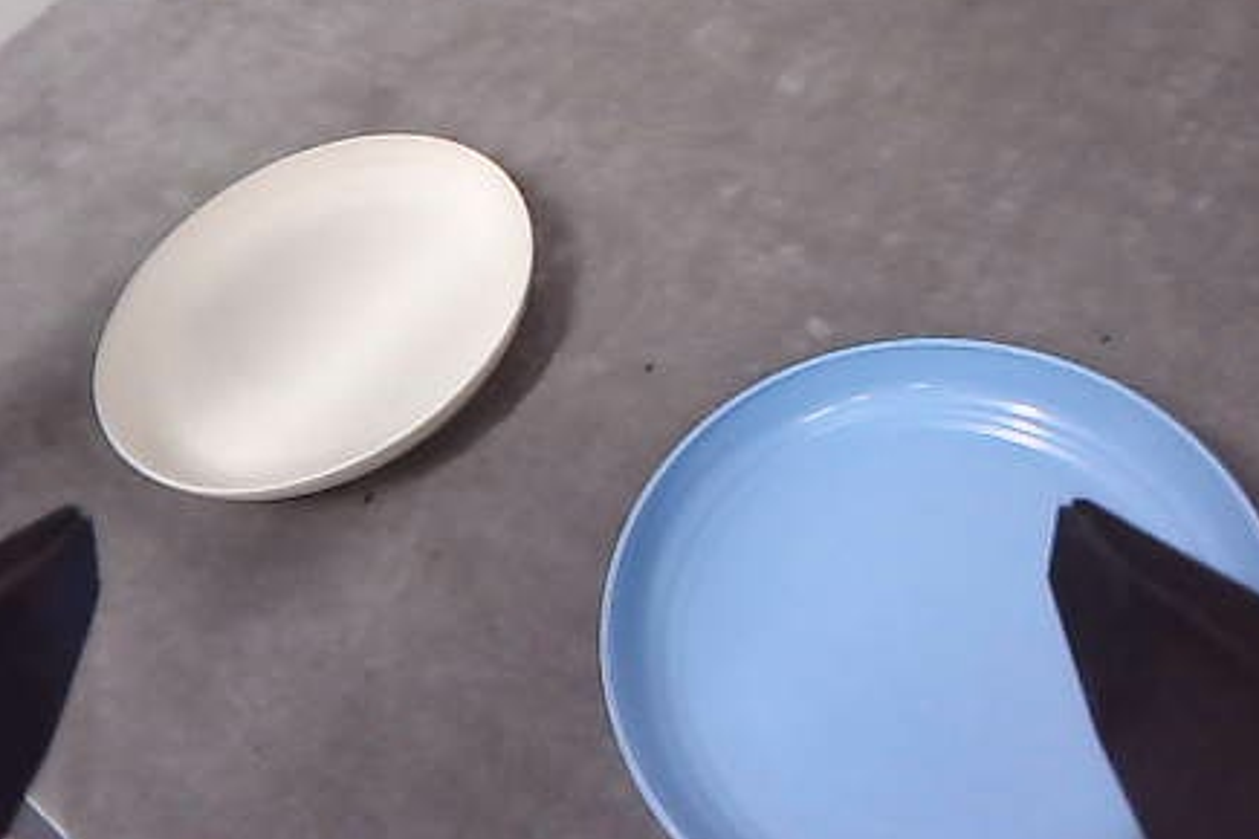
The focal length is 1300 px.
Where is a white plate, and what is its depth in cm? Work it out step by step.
Pixel: (322, 308)
Edges: (100, 427), (527, 214)
Apparent size = √((527 - 100)² + (427 - 214)²) = 477 px
Real size ≈ 19.8 cm
Distance from the camera = focal length · real size / apparent size = 1300 · 19.8 / 477 = 54.0 cm
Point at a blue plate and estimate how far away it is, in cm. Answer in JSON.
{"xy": [942, 629], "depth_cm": 40.4}
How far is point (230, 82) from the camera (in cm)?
74.0
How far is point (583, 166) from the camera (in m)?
0.606
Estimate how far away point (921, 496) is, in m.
0.435
